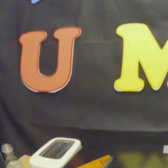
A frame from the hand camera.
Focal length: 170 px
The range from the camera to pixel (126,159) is 42.4 cm.
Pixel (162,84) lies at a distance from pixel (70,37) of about 46.4 cm.
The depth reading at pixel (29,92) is 84.1 cm.
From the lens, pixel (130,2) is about 67.7 cm away.
